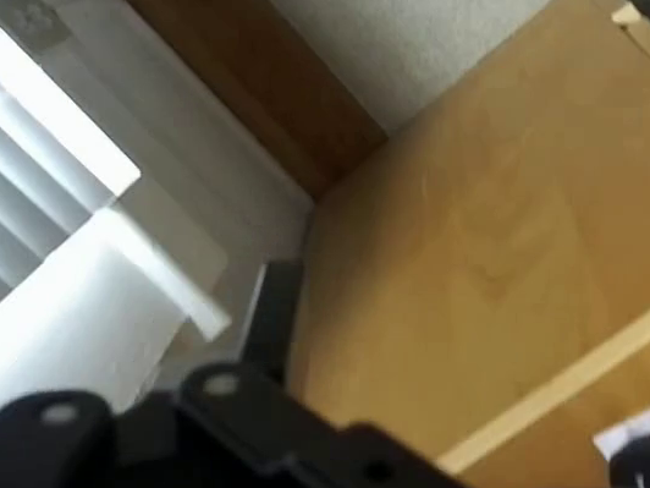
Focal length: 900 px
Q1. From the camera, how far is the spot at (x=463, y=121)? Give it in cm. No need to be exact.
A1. 104 cm

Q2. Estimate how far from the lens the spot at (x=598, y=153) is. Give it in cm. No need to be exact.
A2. 69 cm

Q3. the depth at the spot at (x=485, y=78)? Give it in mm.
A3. 1110 mm

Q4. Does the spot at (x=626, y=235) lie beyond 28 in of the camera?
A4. Nope

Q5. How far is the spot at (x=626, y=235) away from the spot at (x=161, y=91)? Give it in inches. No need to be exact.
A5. 28 in

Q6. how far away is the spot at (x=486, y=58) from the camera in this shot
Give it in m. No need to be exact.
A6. 1.19 m

